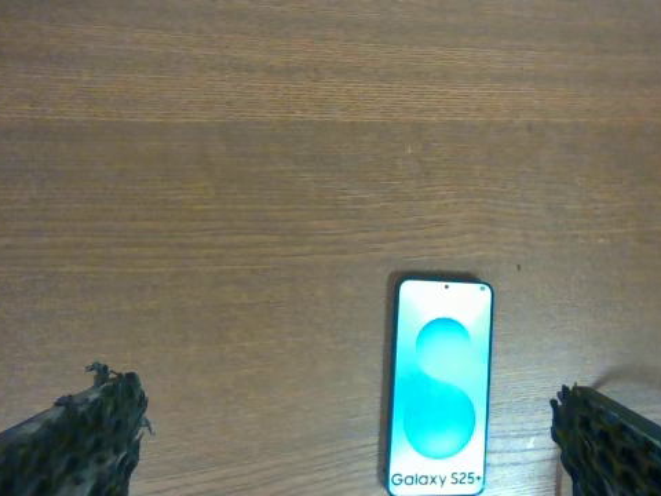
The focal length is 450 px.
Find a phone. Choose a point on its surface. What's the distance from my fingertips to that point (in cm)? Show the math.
Where the fingertips would meet: pixel (354, 407), depth: about 9.5 cm
Phone: pixel (438, 414), depth: about 32.7 cm
Forward = object depth - fingertip depth = 32.7 - 9.5 = 23.2 cm
Right of the fingertips: about 5.9 cm
Down from the fingertips: about 8.7 cm
Straight-line distance = sqrt(forward^2 + right^2 + down^2) = sqrt(23.2^2 + 5.9^2 + 8.7^2) = 25.5 cm
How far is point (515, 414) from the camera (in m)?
0.35
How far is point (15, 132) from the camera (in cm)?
29.4
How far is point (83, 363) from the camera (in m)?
0.29
